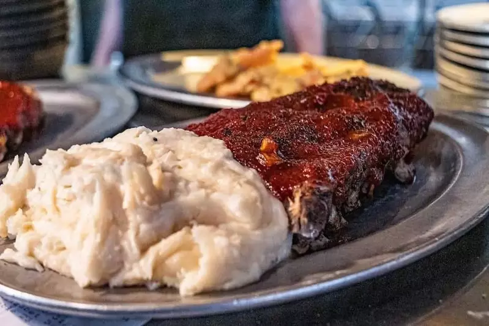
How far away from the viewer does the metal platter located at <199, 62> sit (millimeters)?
Depth: 874 millimeters.
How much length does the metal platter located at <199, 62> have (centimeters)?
close to 29.8 centimeters
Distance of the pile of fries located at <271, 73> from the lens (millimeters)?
774 millimeters, roughly.
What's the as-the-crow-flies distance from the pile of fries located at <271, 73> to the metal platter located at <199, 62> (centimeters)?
Straight line: 12.5 centimeters.
